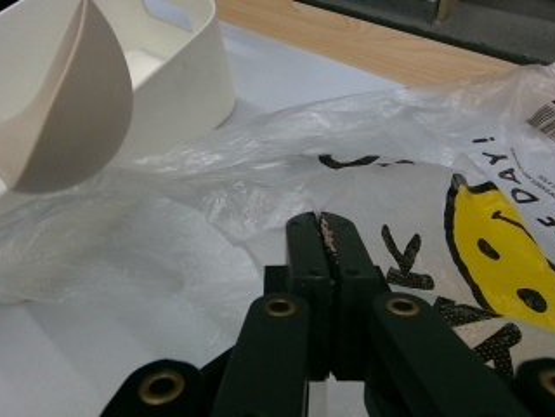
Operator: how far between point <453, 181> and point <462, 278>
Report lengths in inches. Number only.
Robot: 3.1
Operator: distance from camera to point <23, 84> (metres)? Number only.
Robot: 0.373
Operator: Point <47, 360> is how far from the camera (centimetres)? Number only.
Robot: 25.3
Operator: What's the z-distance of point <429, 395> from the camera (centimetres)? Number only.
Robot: 4.8
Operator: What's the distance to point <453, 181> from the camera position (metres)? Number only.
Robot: 0.269
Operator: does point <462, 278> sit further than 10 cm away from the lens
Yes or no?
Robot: yes
